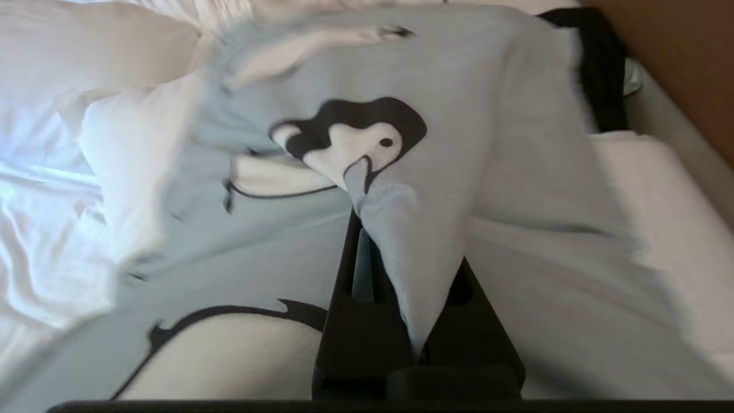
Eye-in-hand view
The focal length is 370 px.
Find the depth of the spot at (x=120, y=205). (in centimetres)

55.5cm.

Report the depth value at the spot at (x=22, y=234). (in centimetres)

65.1cm.

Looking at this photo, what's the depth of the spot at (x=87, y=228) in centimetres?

66.1cm.

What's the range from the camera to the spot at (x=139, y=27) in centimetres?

77.1cm.

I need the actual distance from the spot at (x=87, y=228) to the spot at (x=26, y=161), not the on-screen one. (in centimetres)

21.8cm.

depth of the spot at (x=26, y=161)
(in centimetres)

72.2cm.

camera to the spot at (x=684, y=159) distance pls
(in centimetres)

68.5cm.

